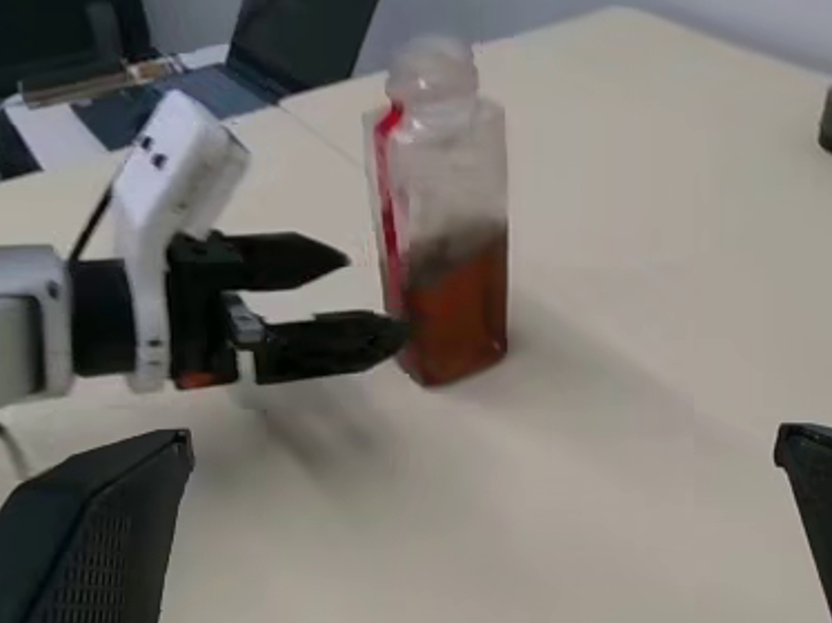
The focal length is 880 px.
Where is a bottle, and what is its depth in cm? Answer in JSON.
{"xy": [437, 156], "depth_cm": 35.3}
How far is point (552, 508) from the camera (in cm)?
35.4
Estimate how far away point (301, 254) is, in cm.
40.0
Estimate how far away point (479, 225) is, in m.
0.381
